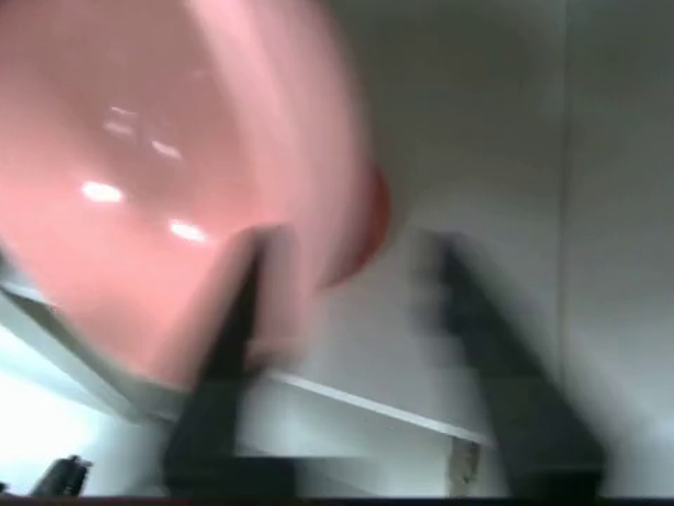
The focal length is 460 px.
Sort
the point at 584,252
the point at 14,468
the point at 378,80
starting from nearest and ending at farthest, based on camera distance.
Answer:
the point at 584,252, the point at 378,80, the point at 14,468

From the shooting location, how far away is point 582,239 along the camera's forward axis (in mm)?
280

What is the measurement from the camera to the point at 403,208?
306 millimetres

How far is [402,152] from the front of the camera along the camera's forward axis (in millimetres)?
336

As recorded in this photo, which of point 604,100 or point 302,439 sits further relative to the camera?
point 302,439

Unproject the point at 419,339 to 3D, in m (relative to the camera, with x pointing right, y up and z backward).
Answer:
(0.046, -0.049, -0.260)

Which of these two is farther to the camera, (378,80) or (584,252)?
(378,80)

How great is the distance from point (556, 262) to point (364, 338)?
12.7 centimetres

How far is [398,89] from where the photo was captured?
0.37 meters

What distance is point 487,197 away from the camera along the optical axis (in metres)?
0.31

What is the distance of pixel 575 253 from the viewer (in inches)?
10.95

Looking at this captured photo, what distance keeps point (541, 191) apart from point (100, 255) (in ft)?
0.89

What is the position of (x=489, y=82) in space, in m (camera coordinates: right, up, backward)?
(0.124, 0.140, -0.374)

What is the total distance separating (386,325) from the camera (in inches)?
10.44

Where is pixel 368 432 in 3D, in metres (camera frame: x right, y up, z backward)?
(0.034, -0.195, -0.496)

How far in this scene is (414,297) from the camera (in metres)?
0.27

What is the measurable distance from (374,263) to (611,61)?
236 mm

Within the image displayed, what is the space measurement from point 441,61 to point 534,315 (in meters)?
0.24

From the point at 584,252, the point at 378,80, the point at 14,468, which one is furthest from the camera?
the point at 14,468

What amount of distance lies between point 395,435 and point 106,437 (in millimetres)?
408

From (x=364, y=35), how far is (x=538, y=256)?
0.840ft

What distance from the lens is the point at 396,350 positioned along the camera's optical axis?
0.846 ft
